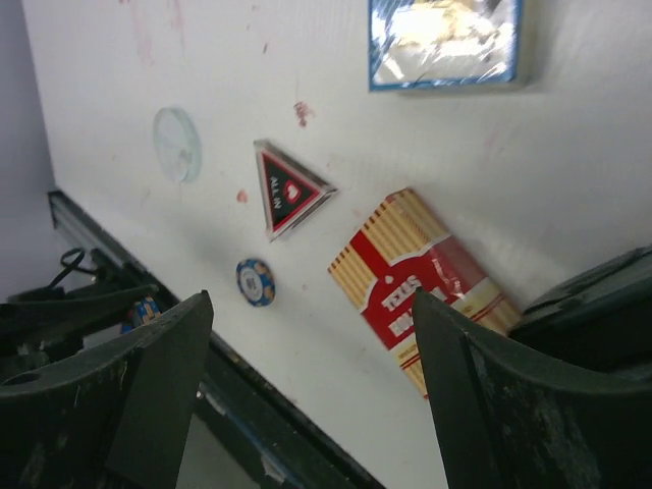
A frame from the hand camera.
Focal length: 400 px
If the hand keeps moving straight where it points, how far until the fingertips are level with the blue-rimmed chip near (255, 277)?
(a) 10.0 cm
(b) 4.6 cm
Answer: a
How far left/right must the TCP travel to sit in line with the blue-rimmed chip near (255, 277)?
(a) right 5.0 cm
(b) left 5.0 cm
Answer: b
